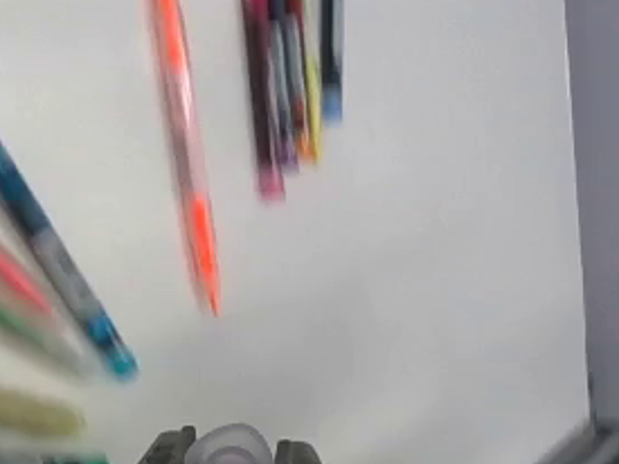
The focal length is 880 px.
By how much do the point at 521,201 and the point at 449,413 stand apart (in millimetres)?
170

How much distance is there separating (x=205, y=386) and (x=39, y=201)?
0.103 m

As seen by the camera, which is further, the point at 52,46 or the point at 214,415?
the point at 214,415

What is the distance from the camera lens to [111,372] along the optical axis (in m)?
0.304

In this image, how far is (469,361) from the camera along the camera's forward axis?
53.6cm

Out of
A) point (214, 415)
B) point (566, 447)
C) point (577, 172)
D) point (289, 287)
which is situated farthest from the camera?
point (577, 172)

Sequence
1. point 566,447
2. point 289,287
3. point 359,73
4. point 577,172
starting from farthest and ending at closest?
point 577,172 > point 566,447 > point 359,73 > point 289,287

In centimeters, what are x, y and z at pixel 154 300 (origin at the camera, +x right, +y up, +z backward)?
(-5.8, -2.6, -32.4)

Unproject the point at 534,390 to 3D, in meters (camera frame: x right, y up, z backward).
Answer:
(0.159, -0.113, -0.620)

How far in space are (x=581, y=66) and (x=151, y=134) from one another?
0.502 meters

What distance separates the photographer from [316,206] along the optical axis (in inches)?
16.25

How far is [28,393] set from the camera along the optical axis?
0.275 meters

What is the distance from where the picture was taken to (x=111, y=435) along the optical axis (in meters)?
0.302

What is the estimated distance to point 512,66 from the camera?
0.603 metres

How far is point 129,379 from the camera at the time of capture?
1.019 feet

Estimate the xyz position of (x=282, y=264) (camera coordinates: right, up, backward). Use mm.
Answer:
(-12, -15, -389)

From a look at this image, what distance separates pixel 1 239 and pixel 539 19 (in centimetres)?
47.3

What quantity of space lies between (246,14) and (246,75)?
24 mm

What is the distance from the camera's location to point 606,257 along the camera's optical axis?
0.747 metres

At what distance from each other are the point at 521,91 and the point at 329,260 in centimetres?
25.7

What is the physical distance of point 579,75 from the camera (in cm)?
74.0

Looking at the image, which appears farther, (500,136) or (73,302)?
(500,136)
